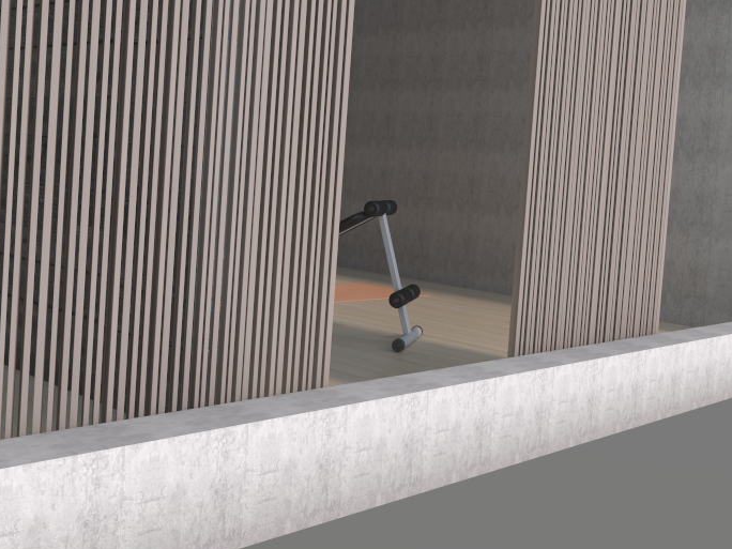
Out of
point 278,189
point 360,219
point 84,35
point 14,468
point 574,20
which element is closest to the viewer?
point 14,468

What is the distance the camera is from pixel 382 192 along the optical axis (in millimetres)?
8412

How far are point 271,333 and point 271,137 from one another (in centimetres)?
54

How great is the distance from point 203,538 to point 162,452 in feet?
0.87

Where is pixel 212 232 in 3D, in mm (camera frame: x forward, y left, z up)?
(2465, 392, 108)

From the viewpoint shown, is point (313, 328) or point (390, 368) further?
point (390, 368)

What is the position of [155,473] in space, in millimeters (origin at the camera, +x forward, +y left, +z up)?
(2188, 467, -443)

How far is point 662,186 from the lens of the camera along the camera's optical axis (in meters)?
4.14

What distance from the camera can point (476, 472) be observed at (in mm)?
3050

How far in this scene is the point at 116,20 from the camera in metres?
2.20

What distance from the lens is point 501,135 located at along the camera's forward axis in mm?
7467

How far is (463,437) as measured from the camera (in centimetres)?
298

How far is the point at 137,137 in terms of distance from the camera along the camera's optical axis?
2275 mm

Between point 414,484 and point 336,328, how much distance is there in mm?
2621

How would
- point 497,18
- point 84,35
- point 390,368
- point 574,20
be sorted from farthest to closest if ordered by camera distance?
point 497,18 → point 390,368 → point 574,20 → point 84,35

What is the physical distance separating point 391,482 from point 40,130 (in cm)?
137

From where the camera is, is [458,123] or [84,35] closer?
[84,35]

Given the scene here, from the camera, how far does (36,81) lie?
2.12 meters

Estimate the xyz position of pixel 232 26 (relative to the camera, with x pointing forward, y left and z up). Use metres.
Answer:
(2.43, 0.34, 0.64)

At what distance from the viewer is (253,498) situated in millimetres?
2401

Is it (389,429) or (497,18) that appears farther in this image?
(497,18)

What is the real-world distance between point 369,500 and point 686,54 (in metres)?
4.74

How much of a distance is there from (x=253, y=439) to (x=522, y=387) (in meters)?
1.13
